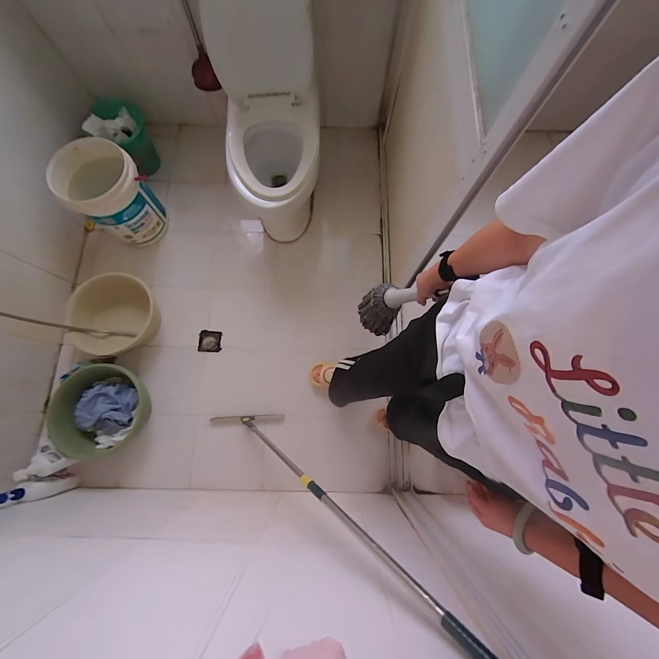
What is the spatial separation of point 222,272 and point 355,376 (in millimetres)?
976

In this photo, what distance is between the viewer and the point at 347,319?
145.8 cm

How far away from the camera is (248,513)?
922 mm

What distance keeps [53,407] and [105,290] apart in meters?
0.506

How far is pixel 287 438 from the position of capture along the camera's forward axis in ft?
4.164

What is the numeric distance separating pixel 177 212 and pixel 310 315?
848 millimetres

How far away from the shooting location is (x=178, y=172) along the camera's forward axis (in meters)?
1.528

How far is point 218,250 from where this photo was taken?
5.096 feet

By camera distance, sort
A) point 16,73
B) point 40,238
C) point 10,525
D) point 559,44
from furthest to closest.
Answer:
point 40,238, point 16,73, point 10,525, point 559,44

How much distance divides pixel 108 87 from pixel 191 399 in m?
1.585

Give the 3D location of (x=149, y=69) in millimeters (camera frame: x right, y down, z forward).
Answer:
(-840, -1218, 1362)

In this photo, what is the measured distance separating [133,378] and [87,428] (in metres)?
0.269

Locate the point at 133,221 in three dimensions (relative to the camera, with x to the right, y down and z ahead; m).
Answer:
(-0.868, -0.480, 1.287)

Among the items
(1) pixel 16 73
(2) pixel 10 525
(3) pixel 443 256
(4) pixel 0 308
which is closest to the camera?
(3) pixel 443 256

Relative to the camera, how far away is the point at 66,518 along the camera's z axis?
0.932m

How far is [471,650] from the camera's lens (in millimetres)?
421

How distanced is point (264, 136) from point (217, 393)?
1.127 metres

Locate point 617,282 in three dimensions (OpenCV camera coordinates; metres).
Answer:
(0.169, -0.028, 0.170)

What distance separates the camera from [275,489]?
1233 mm

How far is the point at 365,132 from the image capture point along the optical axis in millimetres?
1473

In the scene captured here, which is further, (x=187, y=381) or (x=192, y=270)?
(x=192, y=270)

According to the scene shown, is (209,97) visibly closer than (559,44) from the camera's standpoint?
No
